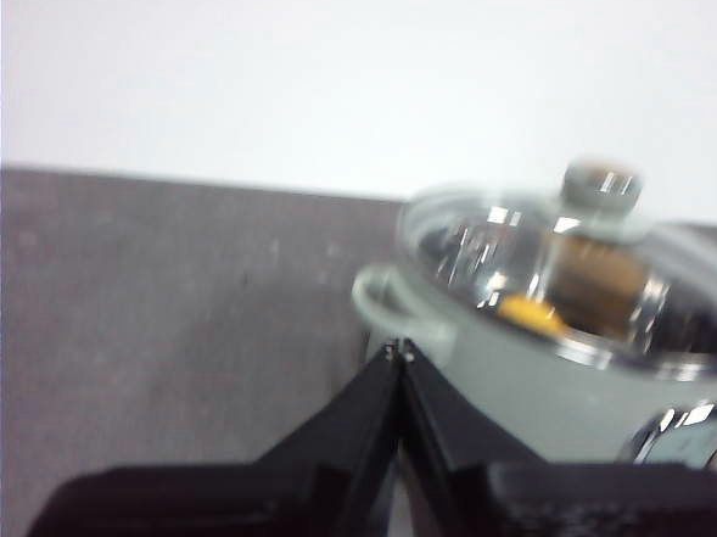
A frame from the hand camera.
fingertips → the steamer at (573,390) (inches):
6.2
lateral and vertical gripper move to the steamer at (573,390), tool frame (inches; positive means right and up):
3.2, -3.3
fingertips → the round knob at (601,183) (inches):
9.4
